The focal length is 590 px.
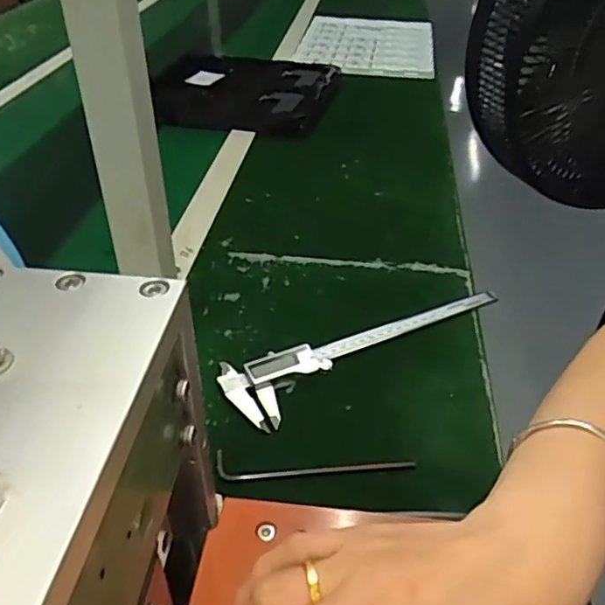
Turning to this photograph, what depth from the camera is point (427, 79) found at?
113.0 cm

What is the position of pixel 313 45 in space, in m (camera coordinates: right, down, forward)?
(0.024, -0.567, 1.296)

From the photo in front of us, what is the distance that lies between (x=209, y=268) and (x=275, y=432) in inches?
9.12

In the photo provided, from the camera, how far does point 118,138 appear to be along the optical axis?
1.529 ft

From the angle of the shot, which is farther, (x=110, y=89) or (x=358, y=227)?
(x=358, y=227)

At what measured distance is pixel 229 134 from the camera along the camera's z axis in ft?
2.902

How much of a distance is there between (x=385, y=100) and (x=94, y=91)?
665 mm

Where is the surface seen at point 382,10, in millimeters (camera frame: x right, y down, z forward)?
(278, -1011, 2029)

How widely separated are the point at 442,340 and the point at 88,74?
1.213ft

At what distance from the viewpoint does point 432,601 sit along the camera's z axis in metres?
0.203

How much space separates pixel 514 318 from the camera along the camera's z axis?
2.540 feet

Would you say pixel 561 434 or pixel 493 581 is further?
pixel 561 434

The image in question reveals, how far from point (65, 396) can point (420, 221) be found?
59.0 centimetres

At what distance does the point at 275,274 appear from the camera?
24.30 inches

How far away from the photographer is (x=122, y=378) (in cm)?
17.3

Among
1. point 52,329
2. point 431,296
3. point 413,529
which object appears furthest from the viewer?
point 431,296

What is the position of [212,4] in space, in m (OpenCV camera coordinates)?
(-0.344, -1.134, 2.233)

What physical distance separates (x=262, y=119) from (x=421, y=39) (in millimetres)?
606

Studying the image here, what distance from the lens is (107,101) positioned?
44.9 centimetres

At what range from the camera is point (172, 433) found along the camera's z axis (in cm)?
23.2

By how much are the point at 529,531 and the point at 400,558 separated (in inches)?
2.18

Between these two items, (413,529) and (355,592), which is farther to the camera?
(413,529)

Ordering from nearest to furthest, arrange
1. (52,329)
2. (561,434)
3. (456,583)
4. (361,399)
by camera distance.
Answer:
(52,329)
(456,583)
(561,434)
(361,399)
